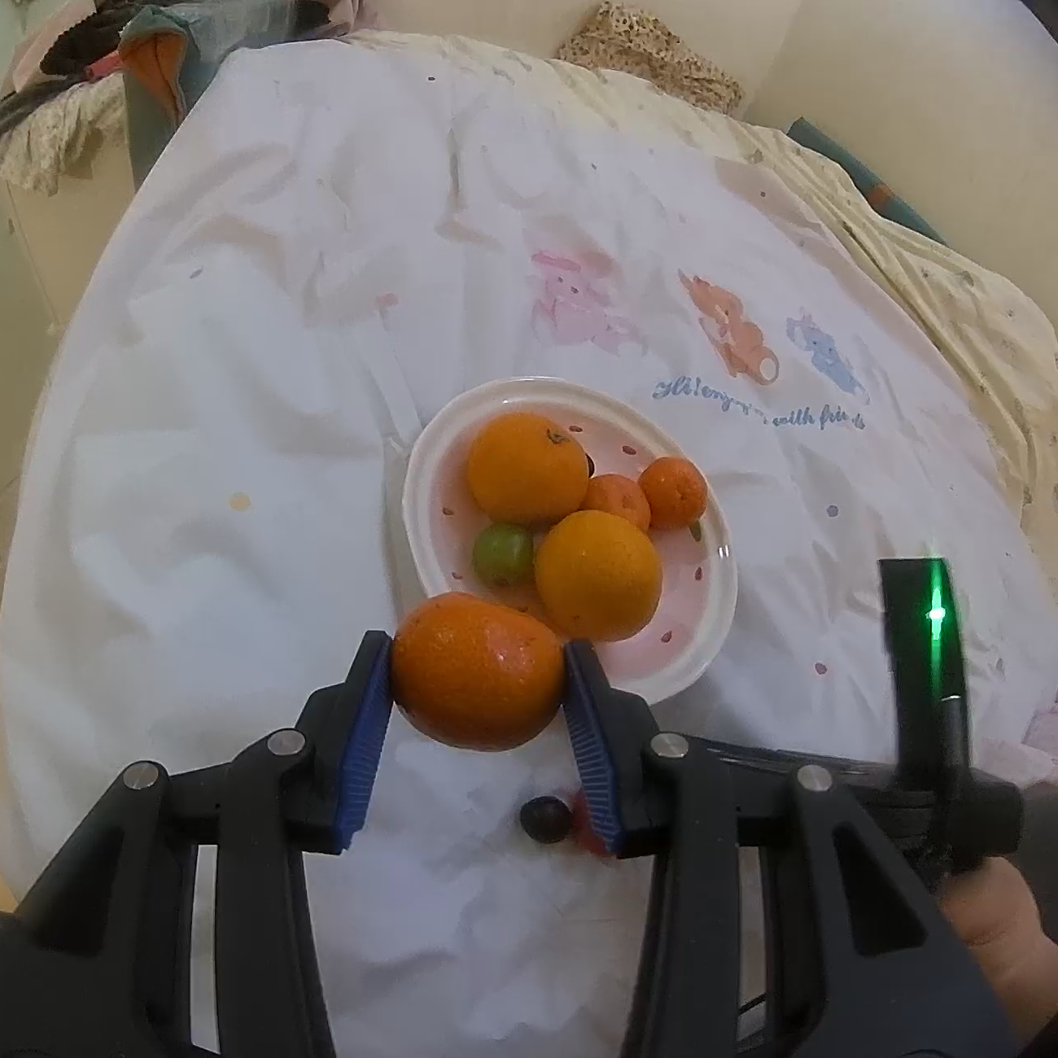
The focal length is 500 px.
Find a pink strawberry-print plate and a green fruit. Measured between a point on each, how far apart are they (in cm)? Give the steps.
Pink strawberry-print plate: at (674, 648), depth: about 24.8 cm
Green fruit: at (502, 548), depth: about 23.9 cm
Difference in the image plane: about 10.8 cm
Depth difference = 24.8 - 23.9 = 0.9 cm
Total distance = sqrt(difference in the image plane^2 + depth difference^2) = sqrt(10.8^2 + 0.9^2) = 10.8 cm
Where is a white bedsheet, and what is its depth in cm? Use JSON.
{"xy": [357, 237], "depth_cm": 33.0}
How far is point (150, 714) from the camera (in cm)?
15.7
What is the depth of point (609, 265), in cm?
40.7
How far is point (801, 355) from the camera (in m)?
0.422
